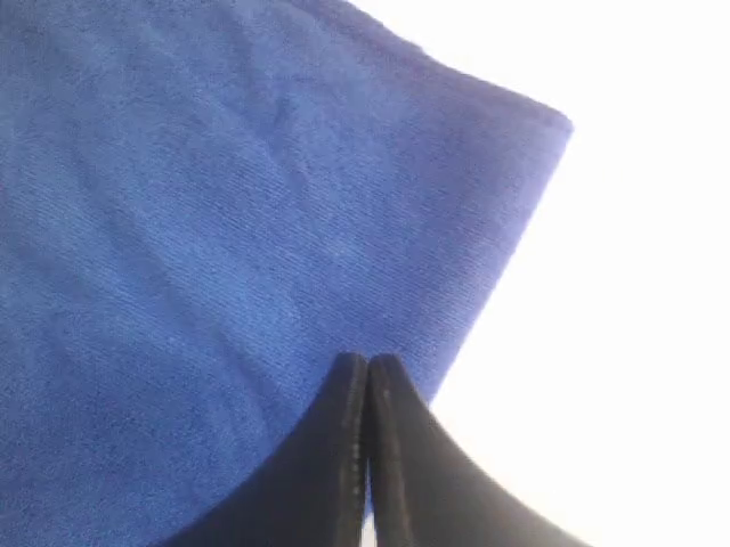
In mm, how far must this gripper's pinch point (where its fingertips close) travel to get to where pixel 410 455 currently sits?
42

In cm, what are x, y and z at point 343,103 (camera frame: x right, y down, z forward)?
(-0.6, -4.3, 16.7)

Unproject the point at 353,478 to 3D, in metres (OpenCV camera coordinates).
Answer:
(-0.001, 0.030, 0.075)

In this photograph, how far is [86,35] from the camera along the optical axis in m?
0.163

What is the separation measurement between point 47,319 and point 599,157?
172mm

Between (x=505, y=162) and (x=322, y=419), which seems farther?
(x=505, y=162)

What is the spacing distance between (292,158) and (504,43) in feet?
0.257

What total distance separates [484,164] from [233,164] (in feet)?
0.239

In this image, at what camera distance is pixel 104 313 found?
0.160 m

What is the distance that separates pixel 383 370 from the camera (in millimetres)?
106

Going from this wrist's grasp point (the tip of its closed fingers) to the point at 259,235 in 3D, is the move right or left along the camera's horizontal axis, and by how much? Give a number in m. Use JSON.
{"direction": "left", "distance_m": 0.032}

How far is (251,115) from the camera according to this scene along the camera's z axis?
0.163m

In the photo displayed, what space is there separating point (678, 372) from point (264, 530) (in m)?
0.159

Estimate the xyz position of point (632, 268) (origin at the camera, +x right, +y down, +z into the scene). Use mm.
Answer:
(84, 6, 178)

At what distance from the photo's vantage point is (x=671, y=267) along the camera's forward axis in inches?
7.02

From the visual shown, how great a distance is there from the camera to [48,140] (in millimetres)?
162

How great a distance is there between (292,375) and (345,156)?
64 millimetres

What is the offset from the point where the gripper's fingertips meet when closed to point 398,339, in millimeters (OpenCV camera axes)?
(8, -8, 36)

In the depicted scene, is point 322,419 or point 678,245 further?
point 678,245

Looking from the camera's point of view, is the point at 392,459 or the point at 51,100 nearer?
the point at 392,459

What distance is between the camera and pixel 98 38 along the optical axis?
0.163 meters

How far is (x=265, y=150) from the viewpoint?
162 mm

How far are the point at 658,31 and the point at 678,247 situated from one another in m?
0.070

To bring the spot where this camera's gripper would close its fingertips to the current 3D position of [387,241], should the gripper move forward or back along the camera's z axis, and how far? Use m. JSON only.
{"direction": "forward", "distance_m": 0.039}

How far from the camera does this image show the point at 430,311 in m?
0.157
